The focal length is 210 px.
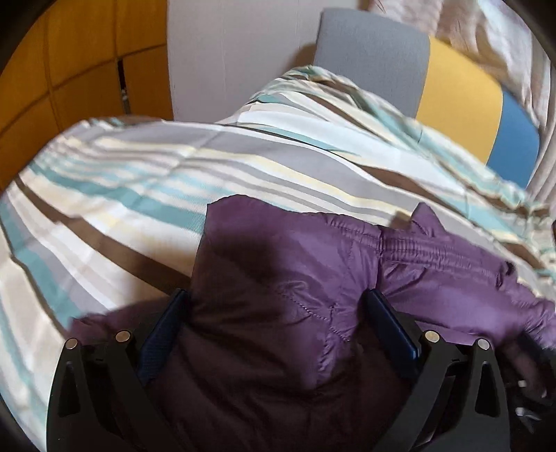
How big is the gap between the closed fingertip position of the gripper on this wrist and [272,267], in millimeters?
36

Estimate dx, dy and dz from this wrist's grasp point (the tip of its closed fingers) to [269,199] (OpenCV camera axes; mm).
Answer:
(-7, -63, 52)

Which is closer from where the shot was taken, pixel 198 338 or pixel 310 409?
pixel 310 409

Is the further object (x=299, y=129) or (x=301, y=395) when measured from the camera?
(x=299, y=129)

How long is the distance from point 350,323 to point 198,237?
4.57 inches

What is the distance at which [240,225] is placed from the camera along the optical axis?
0.360 ft

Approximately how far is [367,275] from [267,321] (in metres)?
0.06

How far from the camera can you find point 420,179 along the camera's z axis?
11.70 inches

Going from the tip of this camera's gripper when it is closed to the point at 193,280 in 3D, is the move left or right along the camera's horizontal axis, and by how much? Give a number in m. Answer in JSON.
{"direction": "left", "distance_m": 0.047}

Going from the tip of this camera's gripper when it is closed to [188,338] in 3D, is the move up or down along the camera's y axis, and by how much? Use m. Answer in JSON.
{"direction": "down", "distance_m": 0.019}

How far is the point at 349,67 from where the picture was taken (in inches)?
20.29

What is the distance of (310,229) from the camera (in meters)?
0.11

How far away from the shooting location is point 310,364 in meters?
0.08

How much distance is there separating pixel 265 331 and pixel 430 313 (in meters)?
0.10

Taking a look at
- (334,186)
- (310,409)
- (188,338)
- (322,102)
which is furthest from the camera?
(322,102)

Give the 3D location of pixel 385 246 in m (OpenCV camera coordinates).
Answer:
(0.064, 0.008, 0.117)

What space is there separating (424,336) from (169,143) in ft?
0.96

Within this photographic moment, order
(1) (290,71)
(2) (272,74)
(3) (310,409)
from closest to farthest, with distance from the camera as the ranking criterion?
(3) (310,409), (1) (290,71), (2) (272,74)

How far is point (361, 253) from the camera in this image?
0.11 meters

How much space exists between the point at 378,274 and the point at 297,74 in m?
0.68

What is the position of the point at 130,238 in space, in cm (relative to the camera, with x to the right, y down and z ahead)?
(-11.9, 0.5, 14.3)

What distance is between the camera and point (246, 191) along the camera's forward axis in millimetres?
184

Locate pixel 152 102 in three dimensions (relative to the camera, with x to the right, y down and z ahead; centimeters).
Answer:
(-77.7, -80.3, 97.8)

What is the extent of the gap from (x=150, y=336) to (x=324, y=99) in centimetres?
52.1

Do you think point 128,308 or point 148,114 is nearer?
point 128,308

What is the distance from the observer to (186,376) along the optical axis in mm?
76

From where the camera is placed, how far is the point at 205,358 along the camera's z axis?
85 mm
